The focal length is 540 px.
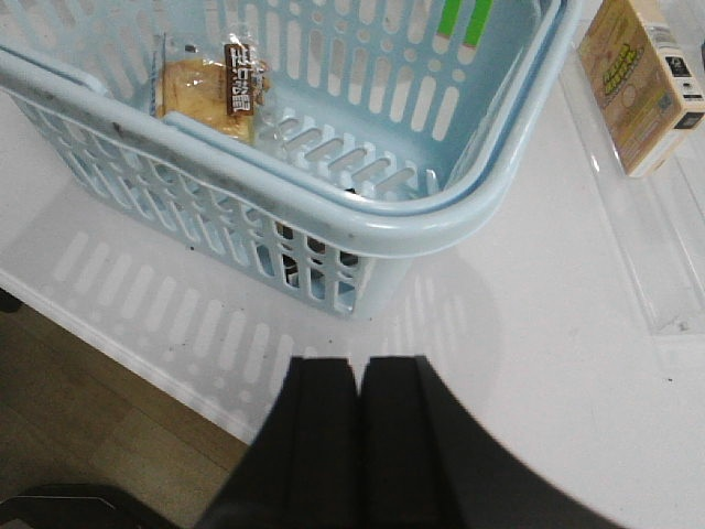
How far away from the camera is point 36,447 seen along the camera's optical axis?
104.0cm

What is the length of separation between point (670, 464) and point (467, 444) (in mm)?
357

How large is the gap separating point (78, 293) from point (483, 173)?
11.73 inches

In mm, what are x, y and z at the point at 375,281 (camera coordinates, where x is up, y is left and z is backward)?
(-17, -15, -305)

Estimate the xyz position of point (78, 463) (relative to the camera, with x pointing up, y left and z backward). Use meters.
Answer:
(-0.399, 0.510, -1.033)

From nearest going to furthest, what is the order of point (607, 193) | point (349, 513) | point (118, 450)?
point (349, 513), point (607, 193), point (118, 450)

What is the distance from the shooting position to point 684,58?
42.5cm

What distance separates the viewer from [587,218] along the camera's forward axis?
0.451 metres

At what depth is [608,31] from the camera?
486 mm

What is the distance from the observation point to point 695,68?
0.435 meters

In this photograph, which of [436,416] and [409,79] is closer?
[436,416]

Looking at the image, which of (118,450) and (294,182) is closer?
(294,182)

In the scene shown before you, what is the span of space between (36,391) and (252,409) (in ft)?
3.083

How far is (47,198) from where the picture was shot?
16.52 inches

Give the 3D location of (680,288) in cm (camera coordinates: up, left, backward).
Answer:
(-2.8, -25.7, -42.5)

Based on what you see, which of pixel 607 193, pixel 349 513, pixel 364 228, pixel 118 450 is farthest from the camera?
pixel 118 450

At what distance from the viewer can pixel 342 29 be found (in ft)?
1.332

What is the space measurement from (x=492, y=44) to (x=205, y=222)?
22.3cm

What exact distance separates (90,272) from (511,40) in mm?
325

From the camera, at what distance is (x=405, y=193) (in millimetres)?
440

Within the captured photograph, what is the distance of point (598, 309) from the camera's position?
16.18 inches

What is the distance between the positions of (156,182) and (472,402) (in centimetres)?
24.8

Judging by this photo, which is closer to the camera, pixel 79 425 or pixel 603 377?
pixel 603 377
